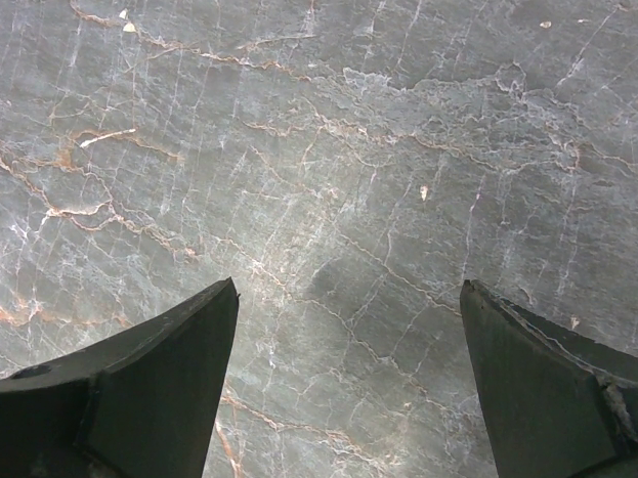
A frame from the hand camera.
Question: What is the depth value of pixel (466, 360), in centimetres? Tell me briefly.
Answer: 16.6 centimetres.

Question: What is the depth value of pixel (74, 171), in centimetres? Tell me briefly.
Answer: 22.9 centimetres.

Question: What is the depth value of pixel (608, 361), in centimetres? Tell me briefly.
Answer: 7.7 centimetres.

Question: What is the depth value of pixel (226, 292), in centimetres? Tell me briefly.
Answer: 14.1 centimetres.

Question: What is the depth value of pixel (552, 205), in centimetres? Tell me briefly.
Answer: 15.4 centimetres.

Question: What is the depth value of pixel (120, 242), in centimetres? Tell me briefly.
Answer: 22.0 centimetres.

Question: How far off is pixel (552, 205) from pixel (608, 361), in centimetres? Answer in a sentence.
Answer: They're about 9.1 centimetres apart.

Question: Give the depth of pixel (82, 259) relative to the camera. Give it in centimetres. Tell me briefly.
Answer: Roughly 22.8 centimetres from the viewpoint.

